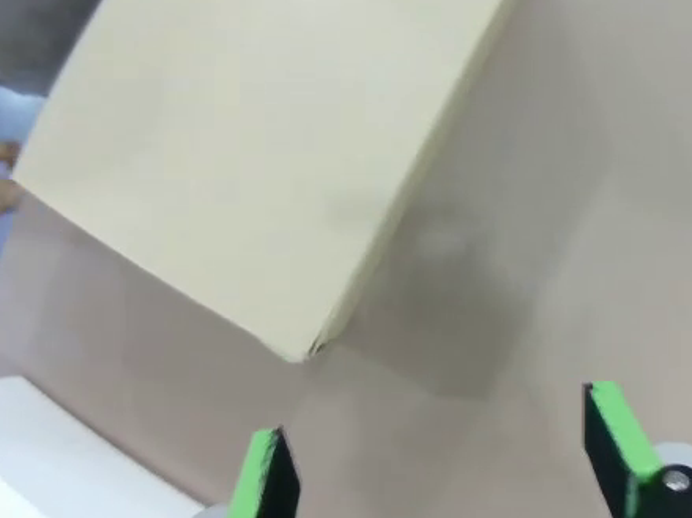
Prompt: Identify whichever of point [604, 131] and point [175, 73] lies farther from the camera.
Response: point [604, 131]

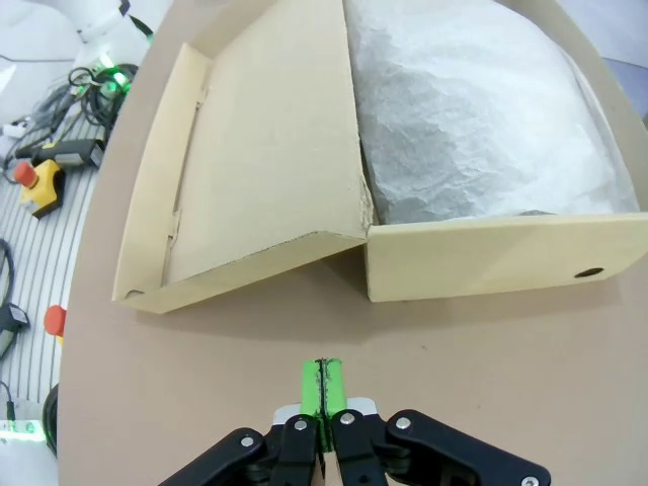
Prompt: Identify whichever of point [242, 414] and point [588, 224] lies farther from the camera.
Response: point [242, 414]

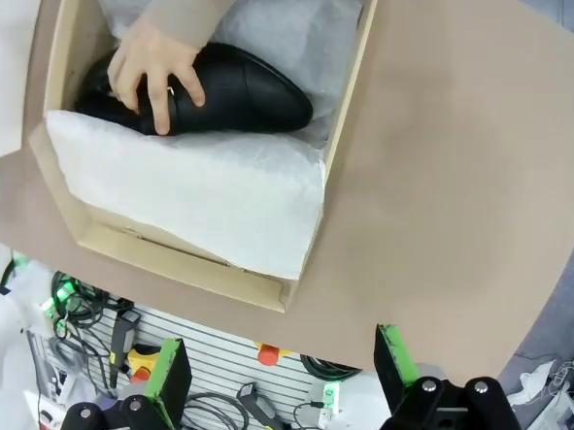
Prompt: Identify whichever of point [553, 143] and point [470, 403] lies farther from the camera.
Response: point [553, 143]

